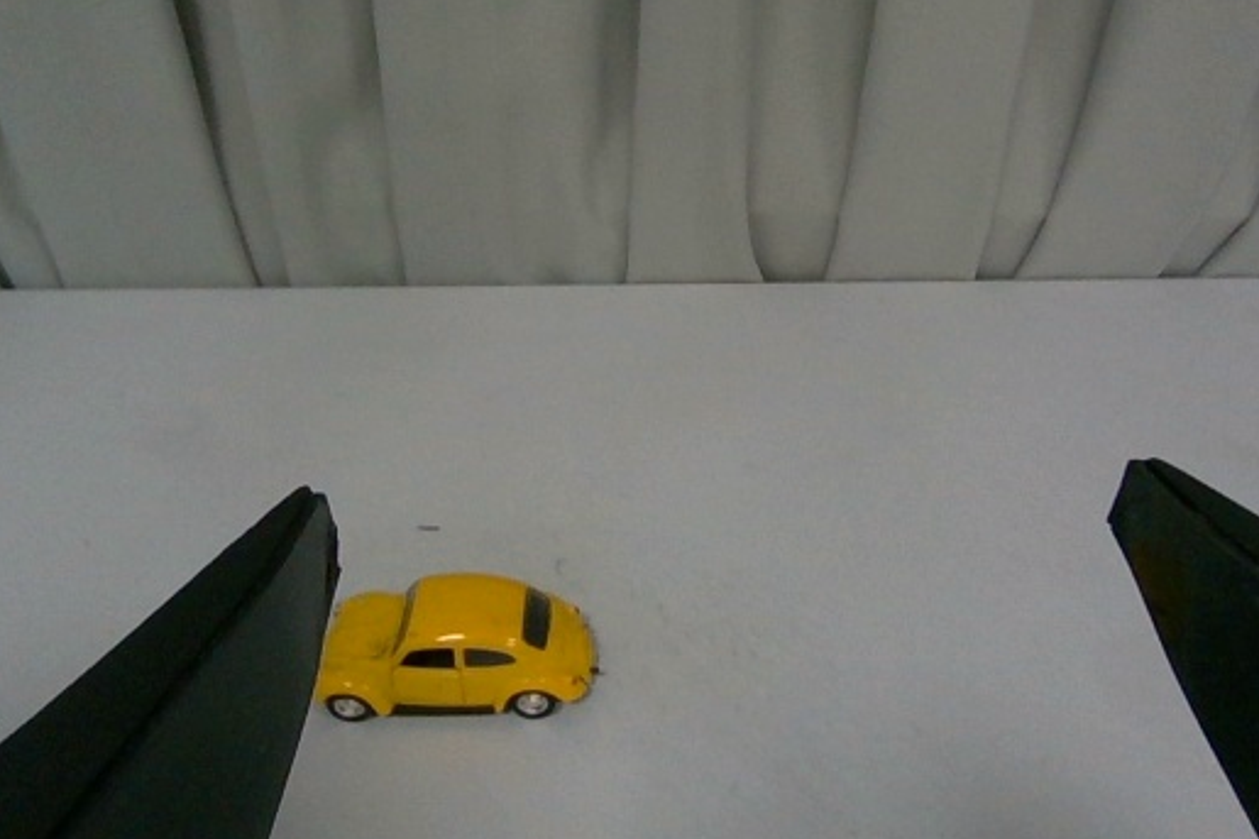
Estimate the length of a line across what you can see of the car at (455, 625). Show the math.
Real span: about 4.7 cm
Edge pixels: (455, 573), (457, 710)
Apparent span = sqrt((457 - 455)^2 + (710 - 573)^2) = 137 px
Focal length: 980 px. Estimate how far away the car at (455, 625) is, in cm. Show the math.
Depth = focal length * real span / apparent span = 980 * 4.7 / 137 = 33.6 cm
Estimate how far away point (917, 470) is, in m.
0.484
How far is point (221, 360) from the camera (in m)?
0.567
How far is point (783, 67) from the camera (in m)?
0.509
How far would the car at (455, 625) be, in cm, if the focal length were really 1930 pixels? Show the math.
Depth = focal length * real span / apparent span = 1930 * 4.7 / 137 = 66.2 cm
